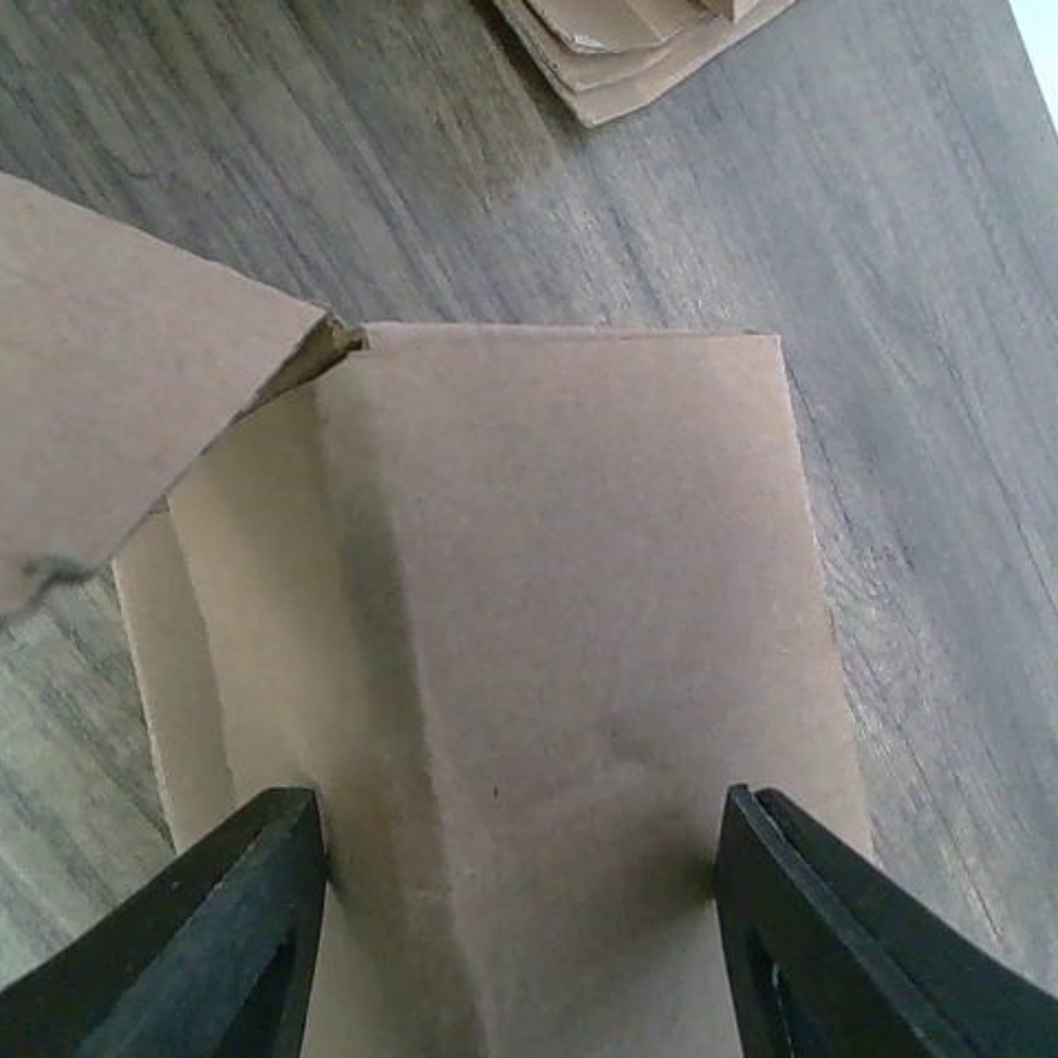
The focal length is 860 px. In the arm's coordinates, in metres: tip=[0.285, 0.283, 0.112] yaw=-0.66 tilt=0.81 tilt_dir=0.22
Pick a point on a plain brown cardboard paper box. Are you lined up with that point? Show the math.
Plain brown cardboard paper box: pixel (481, 585)
Spot straight below the gripper: (519, 839)
Gap right in the picture ≈ -0.014 m
Gap up in the picture ≈ 0.026 m
Picture right, in the arm's axes = (cos(yaw), sin(yaw)) = (cos(-0.66), sin(-0.66)) = (0.790, -0.613)
Picture up, in the arm's axes = (-sin(yaw), cos(yaw)) = (0.613, 0.790)
Move = gap right × picture right + gap up × picture up = -0.014 × (0.790, -0.613) + 0.026 × (0.613, 0.790) = (0.005, 0.029) m
New position = tip + move = (0.285, 0.283) + (0.005, 0.029) = (0.290, 0.312) m
Distance to move = √(0.005² + 0.029²) = 0.029 m
Lined up (within 0.02 m)? 0.029 ≥ 0.02, so no
